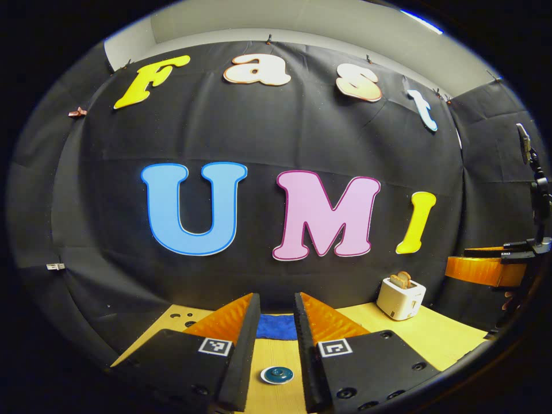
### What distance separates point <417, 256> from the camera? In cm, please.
62.3 cm.

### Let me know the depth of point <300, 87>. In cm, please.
50.5 cm.

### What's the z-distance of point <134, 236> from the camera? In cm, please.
48.4 cm.

